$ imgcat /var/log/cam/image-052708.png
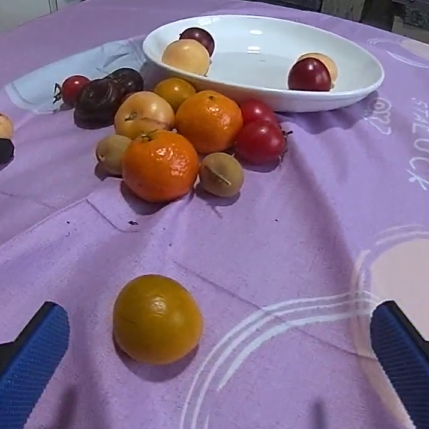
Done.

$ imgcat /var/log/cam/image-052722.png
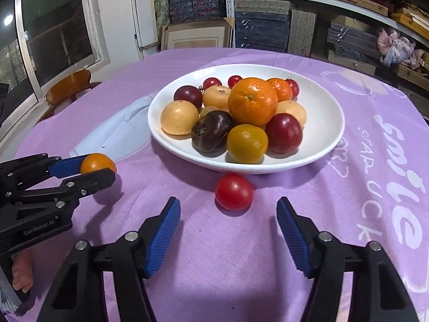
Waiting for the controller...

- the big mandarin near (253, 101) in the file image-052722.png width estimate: 0.047 meters
